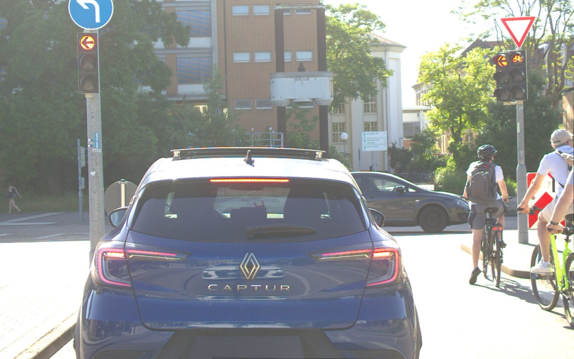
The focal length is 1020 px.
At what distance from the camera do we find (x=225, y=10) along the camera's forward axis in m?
79.3

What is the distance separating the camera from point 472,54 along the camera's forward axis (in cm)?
7100

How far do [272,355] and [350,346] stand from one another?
1.23ft

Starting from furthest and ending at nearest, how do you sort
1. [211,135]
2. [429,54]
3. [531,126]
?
[429,54]
[211,135]
[531,126]

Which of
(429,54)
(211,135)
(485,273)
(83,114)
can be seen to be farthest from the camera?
(429,54)

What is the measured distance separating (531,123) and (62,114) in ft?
77.7

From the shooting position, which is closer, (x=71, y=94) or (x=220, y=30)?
(x=71, y=94)

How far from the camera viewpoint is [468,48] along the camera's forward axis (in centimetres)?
6904

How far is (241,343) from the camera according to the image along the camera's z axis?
4833 millimetres

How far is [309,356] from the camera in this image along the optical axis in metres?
4.82

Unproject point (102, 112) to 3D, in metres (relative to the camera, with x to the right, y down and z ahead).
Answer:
(-9.34, -3.25, 52.43)

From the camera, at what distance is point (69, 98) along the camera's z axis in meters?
52.5

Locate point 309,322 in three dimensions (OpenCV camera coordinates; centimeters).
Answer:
(12, 69, 487)

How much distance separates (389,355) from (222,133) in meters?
36.3

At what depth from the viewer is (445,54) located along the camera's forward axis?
7859 cm

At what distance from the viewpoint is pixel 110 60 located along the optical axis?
62057mm

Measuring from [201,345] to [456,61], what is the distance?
75866 mm

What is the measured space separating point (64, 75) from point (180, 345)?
5231 centimetres

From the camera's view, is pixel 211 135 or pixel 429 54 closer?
pixel 211 135

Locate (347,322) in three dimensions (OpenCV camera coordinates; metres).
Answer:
(0.30, 0.69, 4.89)

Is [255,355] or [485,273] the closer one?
[255,355]

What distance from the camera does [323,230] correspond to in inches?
198

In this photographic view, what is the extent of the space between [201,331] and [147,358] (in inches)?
11.1
